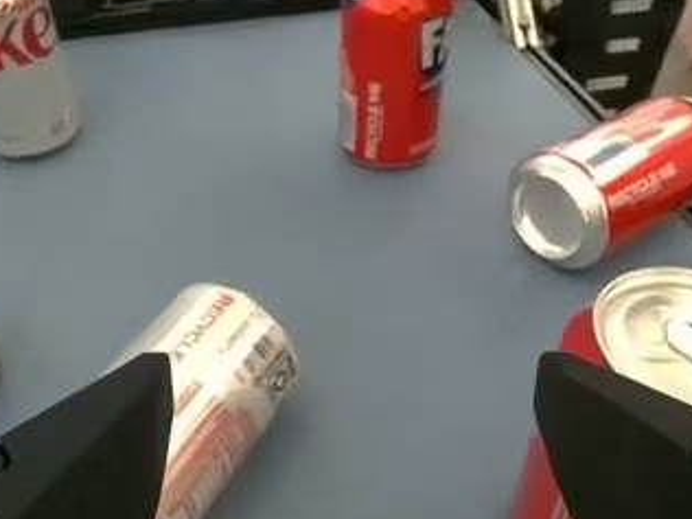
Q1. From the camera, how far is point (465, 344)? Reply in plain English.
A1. The camera sees point (465, 344) at a depth of 35.2 centimetres.

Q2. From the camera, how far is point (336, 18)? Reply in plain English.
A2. The camera sees point (336, 18) at a depth of 63.7 centimetres.

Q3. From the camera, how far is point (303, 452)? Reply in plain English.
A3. The camera sees point (303, 452) at a depth of 30.4 centimetres.

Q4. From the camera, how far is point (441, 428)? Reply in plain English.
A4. The camera sees point (441, 428) at a depth of 31.5 centimetres.

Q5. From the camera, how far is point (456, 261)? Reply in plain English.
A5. The camera sees point (456, 261) at a depth of 39.7 centimetres.

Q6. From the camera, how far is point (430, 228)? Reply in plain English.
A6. The camera sees point (430, 228) at a depth of 41.8 centimetres.

